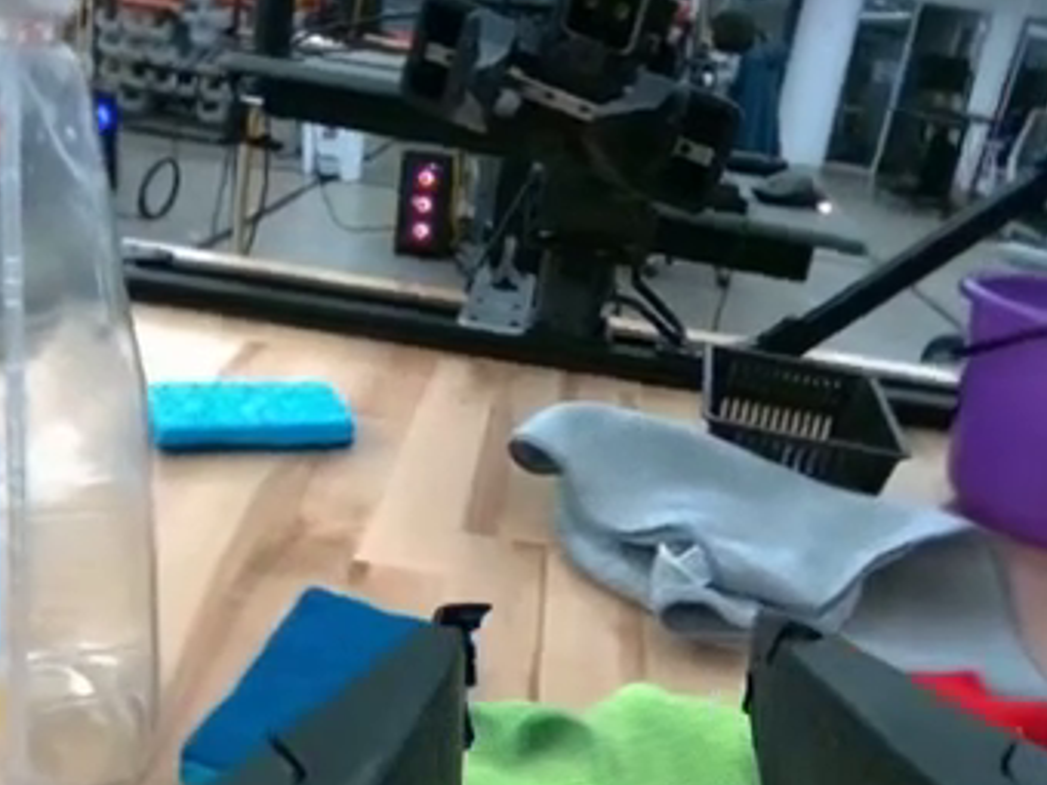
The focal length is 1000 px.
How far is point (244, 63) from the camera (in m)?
1.183
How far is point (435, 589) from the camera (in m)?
0.434
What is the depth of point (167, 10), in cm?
489.1
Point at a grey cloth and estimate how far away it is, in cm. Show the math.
Position in the image: (706, 531)
Opposite edges: (562, 490), (1022, 641)
Apparent size = sqrt((1022 - 562)^2 + (641 - 490)^2) = 484 px
Actual size: about 22.5 cm
Distance = focal length * actual size / apparent size = 1000 * 22.5 / 484 = 46.5 cm
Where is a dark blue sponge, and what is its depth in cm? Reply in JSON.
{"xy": [337, 635], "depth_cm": 36.3}
